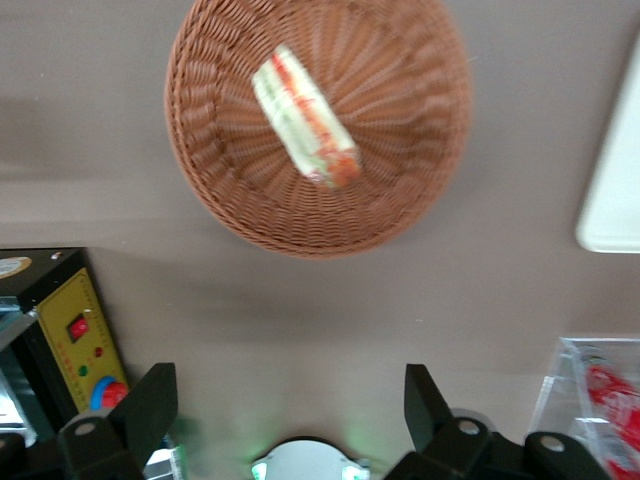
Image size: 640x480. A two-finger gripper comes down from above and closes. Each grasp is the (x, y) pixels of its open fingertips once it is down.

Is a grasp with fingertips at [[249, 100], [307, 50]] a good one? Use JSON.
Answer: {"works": false, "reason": "slips"}

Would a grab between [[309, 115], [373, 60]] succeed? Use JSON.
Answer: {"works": false, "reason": "finger_hits_object"}

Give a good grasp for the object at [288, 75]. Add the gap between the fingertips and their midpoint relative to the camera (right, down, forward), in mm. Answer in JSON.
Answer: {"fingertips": [[286, 162], [347, 113]], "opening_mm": 68, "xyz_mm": [-6, -92, 336]}

